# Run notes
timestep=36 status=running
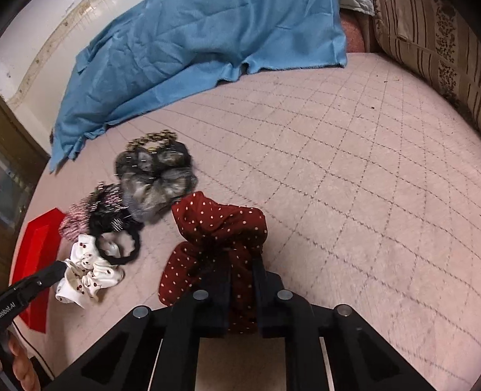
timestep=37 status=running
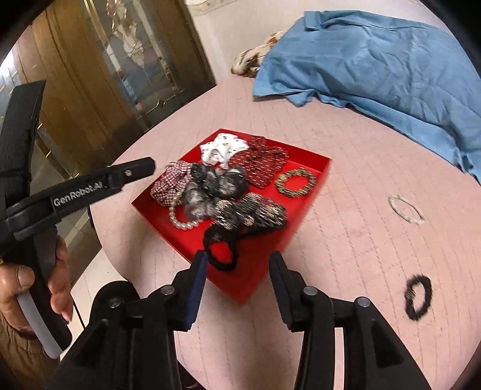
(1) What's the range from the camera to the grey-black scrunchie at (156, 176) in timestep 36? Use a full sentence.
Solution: The grey-black scrunchie at (156, 176) in timestep 36 sits 182 millimeters from the camera.
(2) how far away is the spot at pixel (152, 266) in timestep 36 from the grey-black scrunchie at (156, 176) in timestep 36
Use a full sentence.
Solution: The segment joining the grey-black scrunchie at (156, 176) in timestep 36 and the spot at pixel (152, 266) in timestep 36 has a length of 89 millimeters.
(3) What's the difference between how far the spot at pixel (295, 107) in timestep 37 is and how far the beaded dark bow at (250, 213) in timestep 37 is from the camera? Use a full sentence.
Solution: The range offset of the spot at pixel (295, 107) in timestep 37 beyond the beaded dark bow at (250, 213) in timestep 37 is 236 millimeters.
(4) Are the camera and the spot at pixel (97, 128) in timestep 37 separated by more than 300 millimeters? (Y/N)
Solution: Y.
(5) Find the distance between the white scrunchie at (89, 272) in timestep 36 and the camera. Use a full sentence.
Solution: The z-distance from the camera to the white scrunchie at (89, 272) in timestep 36 is 146 millimeters.
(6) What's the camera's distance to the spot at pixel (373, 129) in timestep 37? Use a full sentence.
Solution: Looking through the camera, the spot at pixel (373, 129) in timestep 37 is about 321 millimeters away.
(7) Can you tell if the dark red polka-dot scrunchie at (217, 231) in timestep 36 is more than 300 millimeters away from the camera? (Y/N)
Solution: N.
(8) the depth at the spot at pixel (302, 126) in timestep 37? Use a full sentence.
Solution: The camera sees the spot at pixel (302, 126) in timestep 37 at a depth of 372 millimeters.
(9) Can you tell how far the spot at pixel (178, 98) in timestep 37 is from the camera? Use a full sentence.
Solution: Seen from the camera, the spot at pixel (178, 98) in timestep 37 lies at a depth of 941 millimeters.
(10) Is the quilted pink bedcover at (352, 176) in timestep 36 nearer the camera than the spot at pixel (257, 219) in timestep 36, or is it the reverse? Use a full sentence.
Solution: Between the quilted pink bedcover at (352, 176) in timestep 36 and the spot at pixel (257, 219) in timestep 36, the one closer to the camera is the spot at pixel (257, 219) in timestep 36.
